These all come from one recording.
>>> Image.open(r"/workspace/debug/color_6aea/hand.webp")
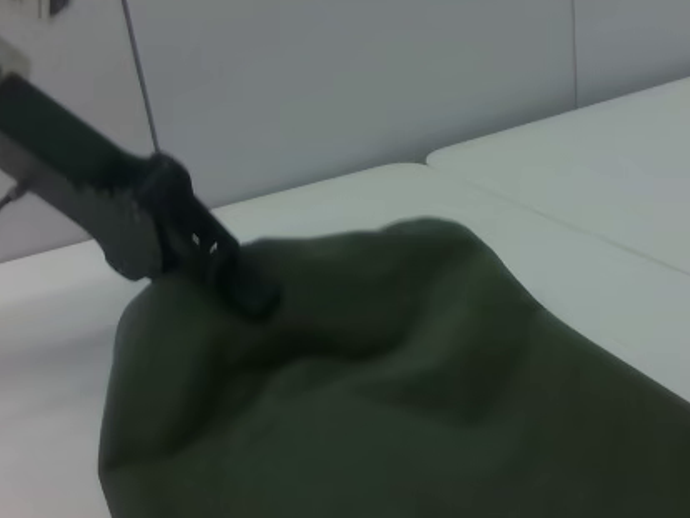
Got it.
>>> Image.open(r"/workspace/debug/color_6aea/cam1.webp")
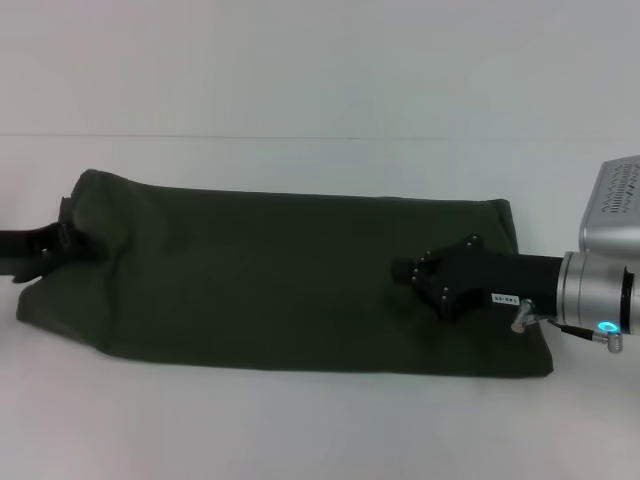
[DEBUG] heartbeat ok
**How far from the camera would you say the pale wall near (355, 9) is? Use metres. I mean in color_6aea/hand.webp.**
0.790 m

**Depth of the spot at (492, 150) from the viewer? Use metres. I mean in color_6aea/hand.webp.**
0.819 m

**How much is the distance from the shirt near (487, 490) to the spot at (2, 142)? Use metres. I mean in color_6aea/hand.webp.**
0.266 m

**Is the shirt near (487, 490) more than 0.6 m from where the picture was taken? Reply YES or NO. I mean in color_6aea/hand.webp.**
NO

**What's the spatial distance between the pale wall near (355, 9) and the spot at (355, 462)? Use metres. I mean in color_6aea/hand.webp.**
0.464 m

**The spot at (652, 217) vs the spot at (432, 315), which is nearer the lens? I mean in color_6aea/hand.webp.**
the spot at (432, 315)

